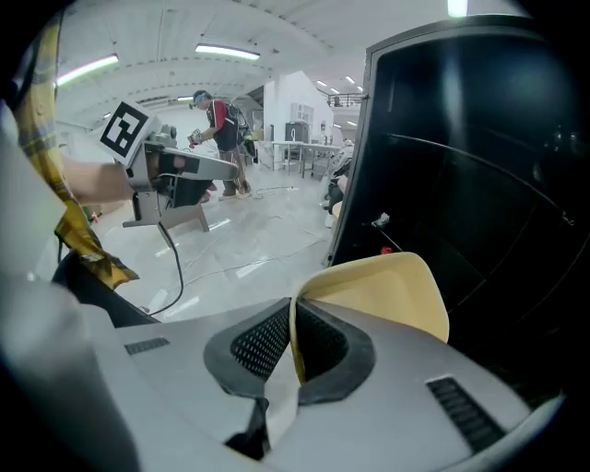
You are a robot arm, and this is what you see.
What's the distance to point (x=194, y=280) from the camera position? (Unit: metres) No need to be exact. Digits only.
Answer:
0.9
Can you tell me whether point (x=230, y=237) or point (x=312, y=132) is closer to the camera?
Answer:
point (x=230, y=237)
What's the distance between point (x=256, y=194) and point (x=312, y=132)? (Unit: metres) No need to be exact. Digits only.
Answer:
3.1
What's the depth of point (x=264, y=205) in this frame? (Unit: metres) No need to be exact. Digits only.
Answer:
1.9
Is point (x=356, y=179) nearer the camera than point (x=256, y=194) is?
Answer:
yes
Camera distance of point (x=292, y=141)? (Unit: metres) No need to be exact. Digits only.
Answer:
3.2
